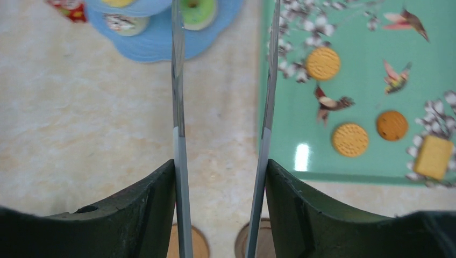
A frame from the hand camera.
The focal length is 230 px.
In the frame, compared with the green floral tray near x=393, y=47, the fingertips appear lower.
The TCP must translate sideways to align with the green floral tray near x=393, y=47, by 248 mm right.
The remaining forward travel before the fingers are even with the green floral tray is 232 mm.
